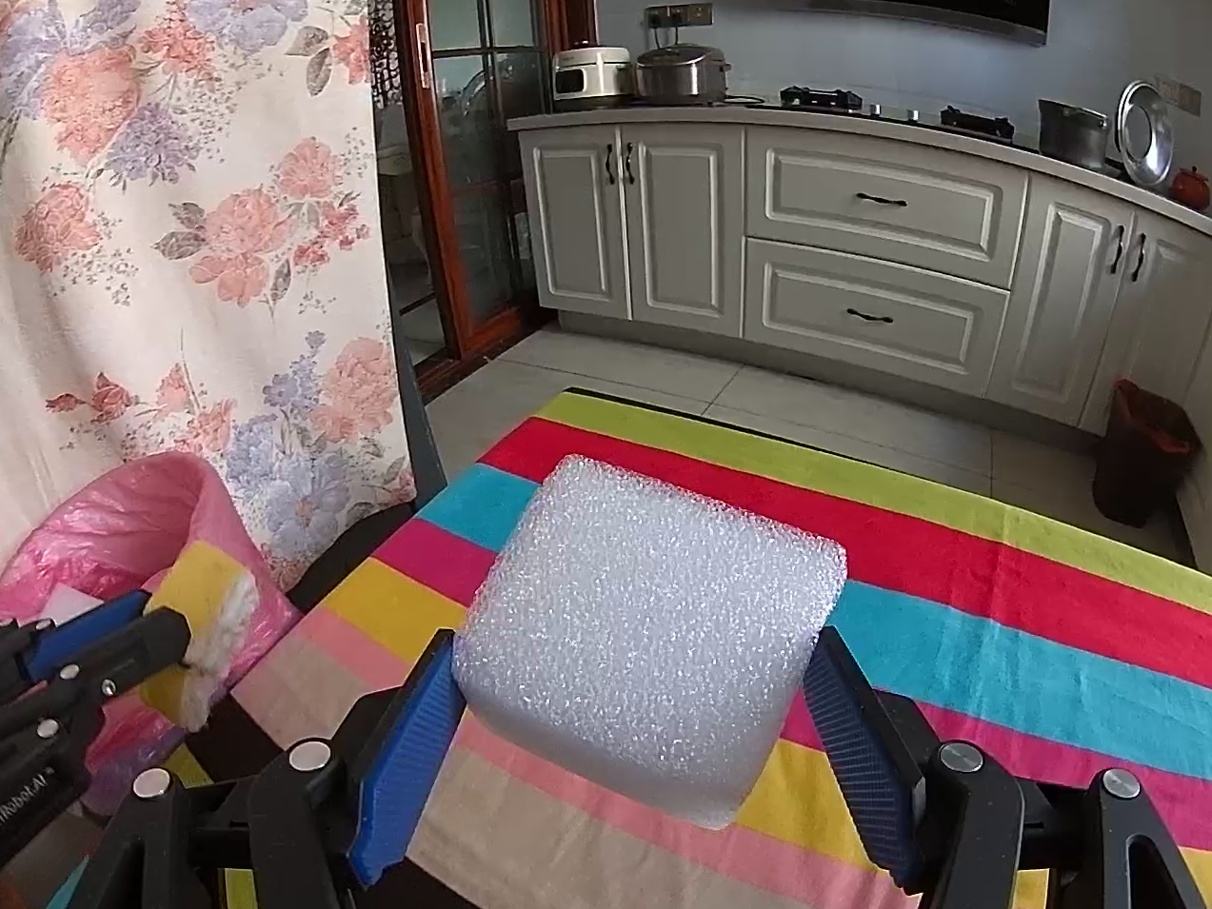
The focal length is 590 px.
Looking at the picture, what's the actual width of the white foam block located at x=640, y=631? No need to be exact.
about 7 centimeters
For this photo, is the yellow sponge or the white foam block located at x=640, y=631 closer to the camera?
the white foam block
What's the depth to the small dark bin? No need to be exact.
about 104 centimeters
